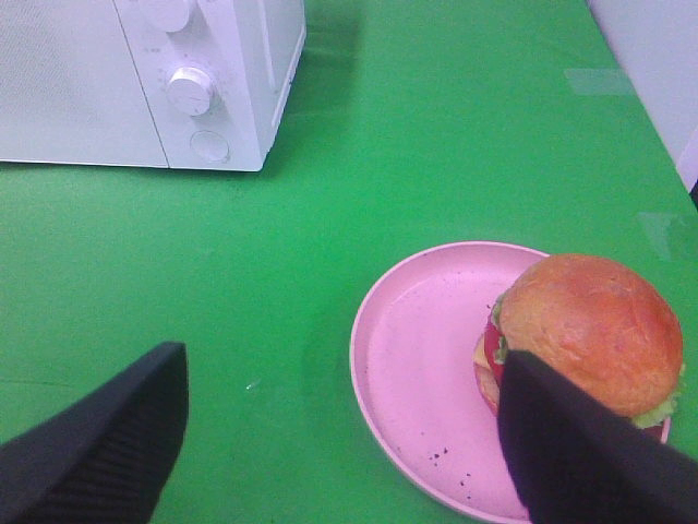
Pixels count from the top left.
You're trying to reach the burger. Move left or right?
right
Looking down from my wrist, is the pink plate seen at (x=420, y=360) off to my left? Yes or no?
no
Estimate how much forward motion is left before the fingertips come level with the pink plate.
0.239 metres
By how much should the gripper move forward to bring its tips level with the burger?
0.167 metres
